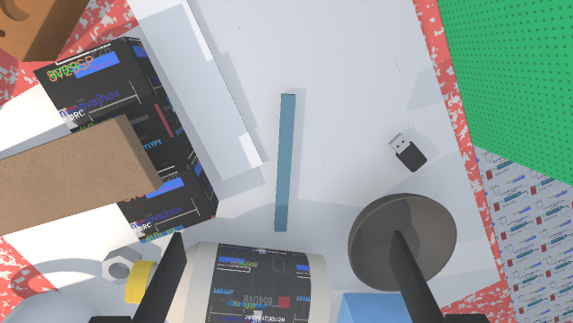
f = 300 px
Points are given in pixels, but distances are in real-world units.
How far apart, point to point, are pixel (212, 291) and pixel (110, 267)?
approximately 103 mm

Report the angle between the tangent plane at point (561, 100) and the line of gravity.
approximately 0°

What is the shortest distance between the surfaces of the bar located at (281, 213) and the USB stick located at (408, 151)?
approximately 77 mm

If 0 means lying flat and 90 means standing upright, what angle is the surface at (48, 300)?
approximately 90°

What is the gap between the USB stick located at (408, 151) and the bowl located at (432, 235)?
approximately 20 mm

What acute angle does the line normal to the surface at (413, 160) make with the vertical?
approximately 1°

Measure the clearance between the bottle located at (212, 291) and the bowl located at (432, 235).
approximately 17 mm

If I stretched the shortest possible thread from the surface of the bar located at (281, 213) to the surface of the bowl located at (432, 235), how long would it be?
approximately 52 mm

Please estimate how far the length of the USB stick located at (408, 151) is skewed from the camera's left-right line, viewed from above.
approximately 45°

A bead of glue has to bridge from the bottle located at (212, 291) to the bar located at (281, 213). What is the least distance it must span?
approximately 14 mm

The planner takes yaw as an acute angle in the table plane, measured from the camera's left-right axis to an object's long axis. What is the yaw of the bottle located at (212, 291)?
approximately 12°

